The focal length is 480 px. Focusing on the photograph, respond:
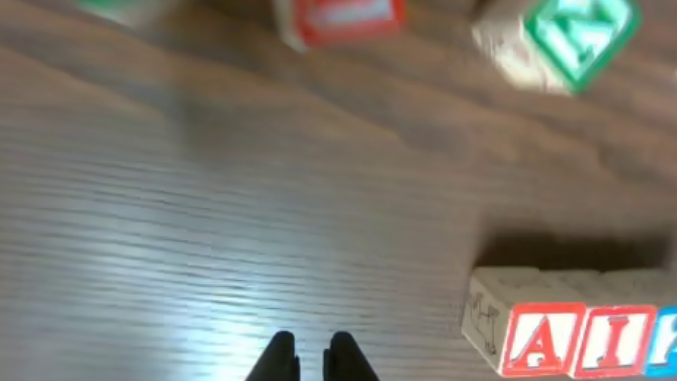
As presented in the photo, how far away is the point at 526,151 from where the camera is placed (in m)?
0.185

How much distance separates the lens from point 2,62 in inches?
5.33

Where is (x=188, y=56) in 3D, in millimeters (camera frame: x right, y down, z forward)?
(-48, -42, 148)

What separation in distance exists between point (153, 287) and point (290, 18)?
0.104 m

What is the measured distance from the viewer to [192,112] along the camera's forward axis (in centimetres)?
15.2

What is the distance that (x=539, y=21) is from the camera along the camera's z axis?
0.139m

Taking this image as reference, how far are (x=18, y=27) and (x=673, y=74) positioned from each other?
0.231 m

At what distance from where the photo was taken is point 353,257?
0.180 meters

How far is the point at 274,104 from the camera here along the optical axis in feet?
0.519

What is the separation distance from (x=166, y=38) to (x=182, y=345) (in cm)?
10.9

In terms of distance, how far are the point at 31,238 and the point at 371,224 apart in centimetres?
11.7

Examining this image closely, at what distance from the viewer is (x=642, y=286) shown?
196 millimetres

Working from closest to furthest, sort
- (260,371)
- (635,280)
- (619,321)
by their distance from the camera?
1. (260,371)
2. (619,321)
3. (635,280)

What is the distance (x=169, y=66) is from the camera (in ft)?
0.482

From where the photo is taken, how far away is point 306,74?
0.158 meters

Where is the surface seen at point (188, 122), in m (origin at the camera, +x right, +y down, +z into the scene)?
(-0.049, -0.022, 0.153)

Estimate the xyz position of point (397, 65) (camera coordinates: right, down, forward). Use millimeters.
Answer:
(20, -43, 164)

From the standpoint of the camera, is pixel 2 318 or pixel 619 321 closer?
pixel 2 318

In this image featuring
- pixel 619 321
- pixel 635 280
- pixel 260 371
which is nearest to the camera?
pixel 260 371

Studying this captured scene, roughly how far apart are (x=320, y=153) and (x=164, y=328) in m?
0.086

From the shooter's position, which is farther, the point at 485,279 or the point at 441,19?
the point at 485,279

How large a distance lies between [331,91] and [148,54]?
0.060m
